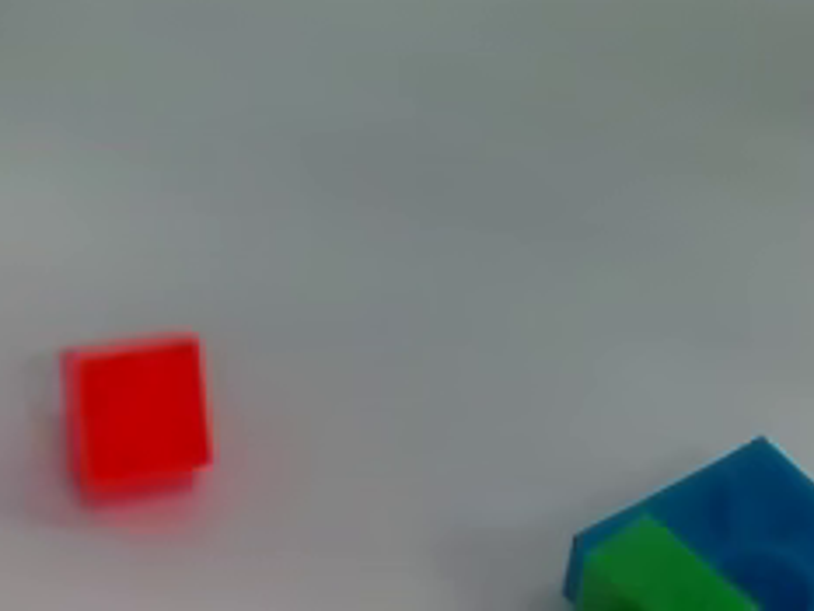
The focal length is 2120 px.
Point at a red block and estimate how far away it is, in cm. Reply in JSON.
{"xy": [137, 434], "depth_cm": 25.2}
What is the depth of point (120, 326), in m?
0.282
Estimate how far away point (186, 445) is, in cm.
25.4
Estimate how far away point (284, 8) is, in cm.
35.0
